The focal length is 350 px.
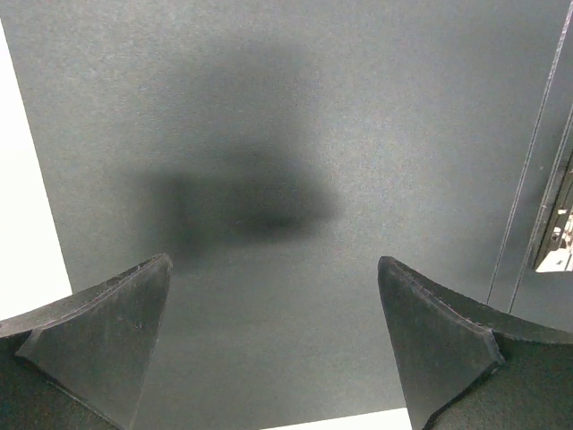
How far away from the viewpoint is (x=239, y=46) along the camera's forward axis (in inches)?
5.55

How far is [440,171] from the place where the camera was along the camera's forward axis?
0.177m

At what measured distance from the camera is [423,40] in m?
0.151

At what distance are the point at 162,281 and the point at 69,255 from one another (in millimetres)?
57

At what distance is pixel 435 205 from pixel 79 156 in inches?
6.73

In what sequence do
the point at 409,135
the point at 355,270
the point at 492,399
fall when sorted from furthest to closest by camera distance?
the point at 355,270 > the point at 409,135 > the point at 492,399

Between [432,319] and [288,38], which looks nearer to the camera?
[432,319]

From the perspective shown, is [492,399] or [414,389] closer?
[492,399]

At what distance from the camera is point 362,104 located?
0.158 metres

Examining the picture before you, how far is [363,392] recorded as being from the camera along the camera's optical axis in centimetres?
23.2

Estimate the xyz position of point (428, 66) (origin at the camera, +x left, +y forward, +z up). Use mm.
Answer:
(-62, 156, 68)

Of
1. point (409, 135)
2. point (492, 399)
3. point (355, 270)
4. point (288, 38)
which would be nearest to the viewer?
point (492, 399)

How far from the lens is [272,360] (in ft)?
0.682

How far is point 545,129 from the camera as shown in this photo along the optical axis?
178mm

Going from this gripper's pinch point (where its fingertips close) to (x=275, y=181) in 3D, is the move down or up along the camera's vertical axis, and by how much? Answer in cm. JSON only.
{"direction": "up", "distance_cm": 3.7}

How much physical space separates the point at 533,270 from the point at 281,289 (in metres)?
0.156

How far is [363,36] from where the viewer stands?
0.483ft

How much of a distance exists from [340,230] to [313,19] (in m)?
0.097

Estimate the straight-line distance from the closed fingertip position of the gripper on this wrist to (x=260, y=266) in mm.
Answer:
34

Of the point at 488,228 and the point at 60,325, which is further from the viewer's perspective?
the point at 488,228

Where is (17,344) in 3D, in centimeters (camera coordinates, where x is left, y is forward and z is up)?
(5.1, 6.6, -2.4)

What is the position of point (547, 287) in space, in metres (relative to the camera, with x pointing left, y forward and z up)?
(-0.165, 0.222, -0.043)

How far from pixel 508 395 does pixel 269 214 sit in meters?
0.124

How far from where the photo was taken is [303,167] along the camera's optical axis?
165 mm

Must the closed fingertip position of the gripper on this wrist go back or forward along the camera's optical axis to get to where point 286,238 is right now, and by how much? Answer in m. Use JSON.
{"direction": "forward", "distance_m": 0.029}

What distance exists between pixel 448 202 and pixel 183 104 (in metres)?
0.140

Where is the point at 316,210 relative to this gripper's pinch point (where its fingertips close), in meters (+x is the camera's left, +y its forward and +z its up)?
(-0.020, 0.026, 0.023)
